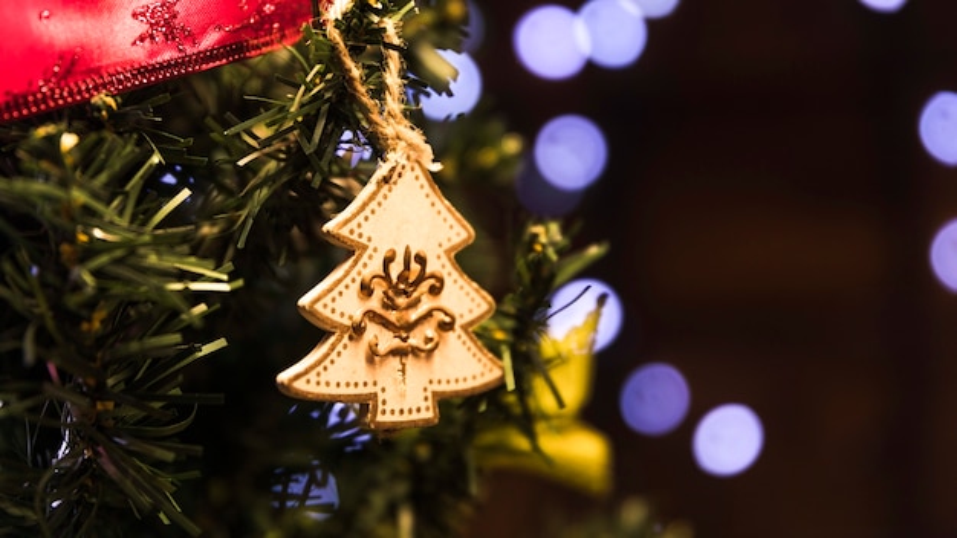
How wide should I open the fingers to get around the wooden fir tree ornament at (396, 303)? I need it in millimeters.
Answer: 45
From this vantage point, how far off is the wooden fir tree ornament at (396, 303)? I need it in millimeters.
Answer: 396
